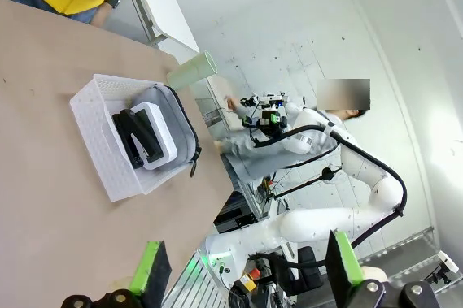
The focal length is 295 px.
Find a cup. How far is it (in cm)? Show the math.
Pixel: (193, 69)
Endpoints: (185, 62), (195, 82)
Apparent span = sqrt((195 - 185)^2 + (82 - 62)^2) = 22 px
Real span ≈ 7.4 cm
Distance = focal length * real span / apparent span = 295 * 7.4 / 22 = 99.2 cm
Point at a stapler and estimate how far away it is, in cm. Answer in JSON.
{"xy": [139, 139], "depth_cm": 56.7}
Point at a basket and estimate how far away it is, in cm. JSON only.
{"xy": [105, 168], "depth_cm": 46.6}
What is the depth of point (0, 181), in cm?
28.4
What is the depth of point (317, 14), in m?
3.122
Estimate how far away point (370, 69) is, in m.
3.100
